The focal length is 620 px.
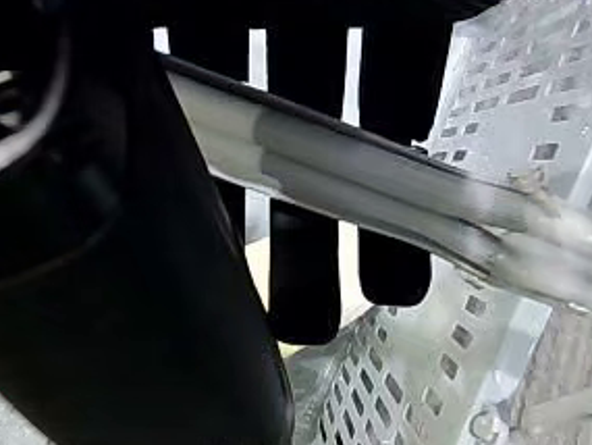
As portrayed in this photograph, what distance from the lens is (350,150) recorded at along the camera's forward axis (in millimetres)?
99

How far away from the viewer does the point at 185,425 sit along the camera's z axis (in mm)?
86

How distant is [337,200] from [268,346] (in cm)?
2.6

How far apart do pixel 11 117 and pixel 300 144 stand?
5.1 cm

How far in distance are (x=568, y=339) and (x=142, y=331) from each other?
21.43 inches

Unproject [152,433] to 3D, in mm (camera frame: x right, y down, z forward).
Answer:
(-20, 29, 85)

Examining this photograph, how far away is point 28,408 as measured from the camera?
3.07 inches

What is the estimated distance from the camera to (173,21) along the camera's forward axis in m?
0.068

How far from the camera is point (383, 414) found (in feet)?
1.083

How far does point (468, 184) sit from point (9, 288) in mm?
72

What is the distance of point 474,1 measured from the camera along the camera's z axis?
0.072 m

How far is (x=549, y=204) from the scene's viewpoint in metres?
0.108

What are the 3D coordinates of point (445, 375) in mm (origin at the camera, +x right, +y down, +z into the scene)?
(66, 68, 282)

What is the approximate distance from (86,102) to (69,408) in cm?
4.2

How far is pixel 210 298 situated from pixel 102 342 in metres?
0.014

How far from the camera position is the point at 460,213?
0.103 m

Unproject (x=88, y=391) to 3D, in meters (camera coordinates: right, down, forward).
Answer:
(-0.025, 0.021, 0.075)

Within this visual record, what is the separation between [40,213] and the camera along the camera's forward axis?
5.5 centimetres
